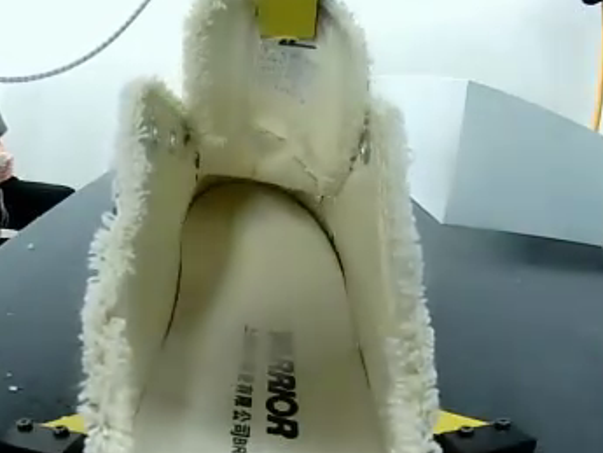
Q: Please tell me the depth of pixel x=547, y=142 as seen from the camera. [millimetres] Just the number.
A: 317
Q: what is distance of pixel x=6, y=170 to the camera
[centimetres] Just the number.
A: 94.2
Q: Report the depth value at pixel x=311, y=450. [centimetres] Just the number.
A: 7.9
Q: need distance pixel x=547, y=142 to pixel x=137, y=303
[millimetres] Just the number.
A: 396
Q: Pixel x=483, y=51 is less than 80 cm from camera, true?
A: No
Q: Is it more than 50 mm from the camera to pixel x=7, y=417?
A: Yes
